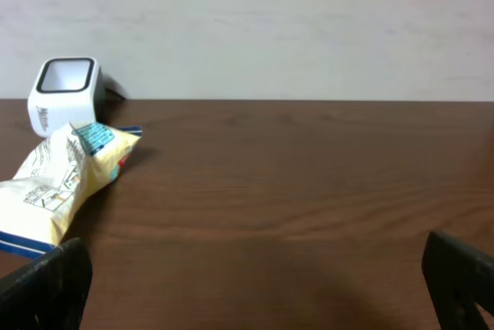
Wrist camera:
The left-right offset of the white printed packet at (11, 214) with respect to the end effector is 0.197 metres to the left.
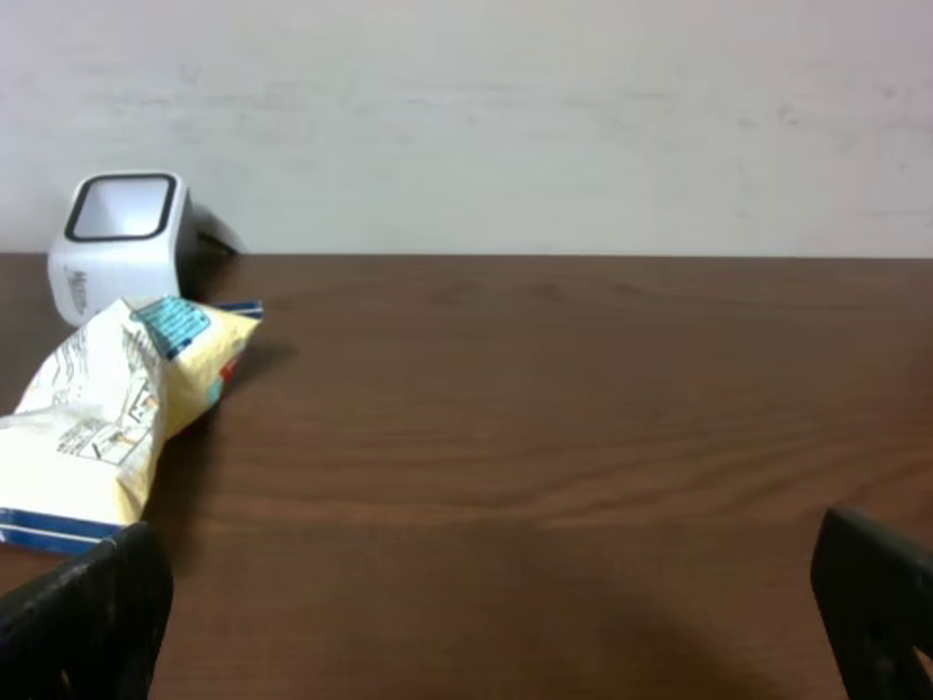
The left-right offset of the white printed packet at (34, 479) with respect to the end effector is 0.192 metres to the left.
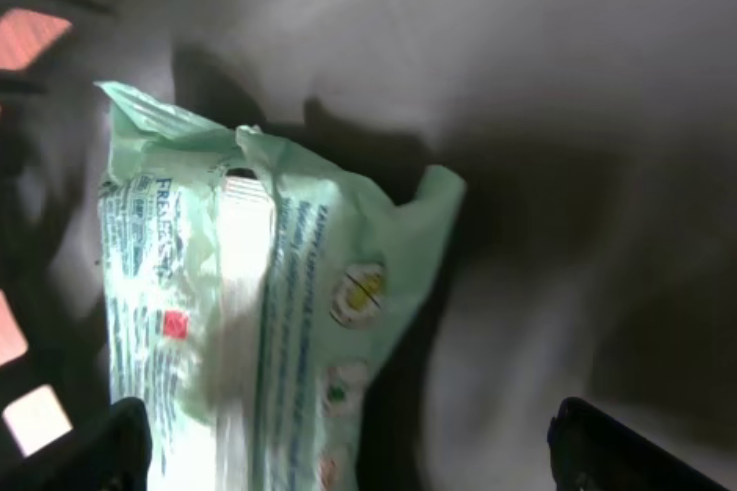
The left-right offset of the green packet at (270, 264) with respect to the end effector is 0.011 metres to the left.
